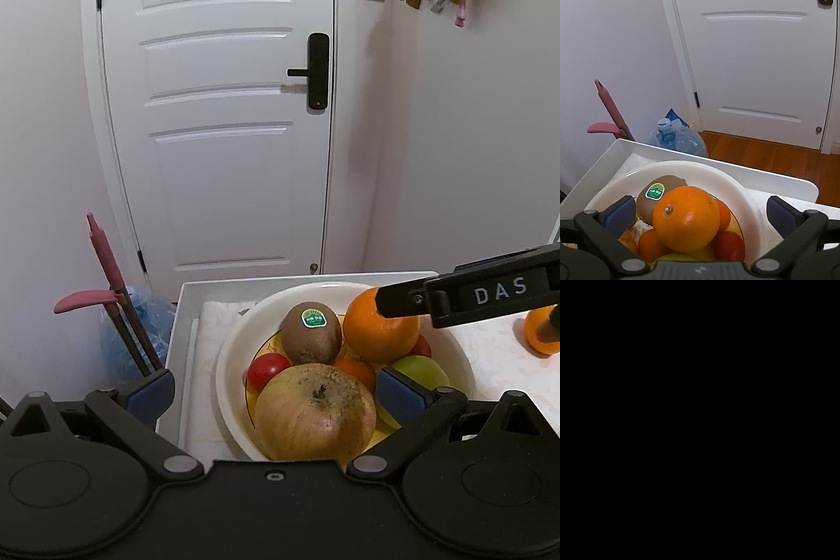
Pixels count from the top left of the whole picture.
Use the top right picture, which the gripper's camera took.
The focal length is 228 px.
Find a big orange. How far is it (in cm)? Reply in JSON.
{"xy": [686, 222], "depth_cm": 15.7}
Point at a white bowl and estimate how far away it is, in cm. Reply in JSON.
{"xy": [737, 183], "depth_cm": 22.1}
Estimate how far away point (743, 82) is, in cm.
110.0
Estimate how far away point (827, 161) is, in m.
1.127
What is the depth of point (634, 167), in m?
0.294
